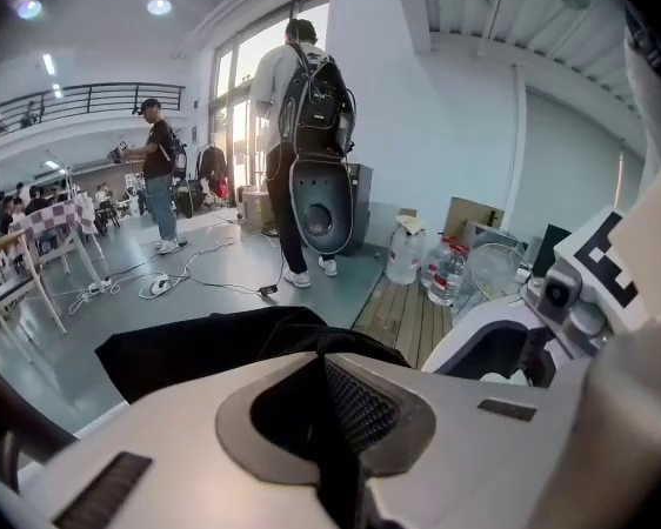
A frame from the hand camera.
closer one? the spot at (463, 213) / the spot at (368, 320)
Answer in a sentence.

For the spot at (463, 213) versus the spot at (368, 320), closer to the camera is the spot at (368, 320).

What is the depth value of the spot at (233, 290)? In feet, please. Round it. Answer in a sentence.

The camera is separated from the spot at (233, 290) by 4ft.

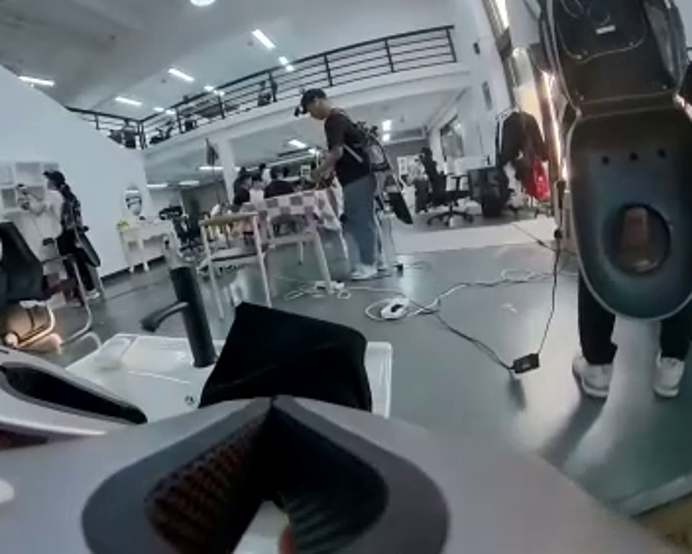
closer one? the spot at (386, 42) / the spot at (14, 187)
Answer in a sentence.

For the spot at (386, 42) versus the spot at (14, 187), closer to the camera is the spot at (14, 187).

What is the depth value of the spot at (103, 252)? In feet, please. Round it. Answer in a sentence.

The camera is separated from the spot at (103, 252) by 11ft.

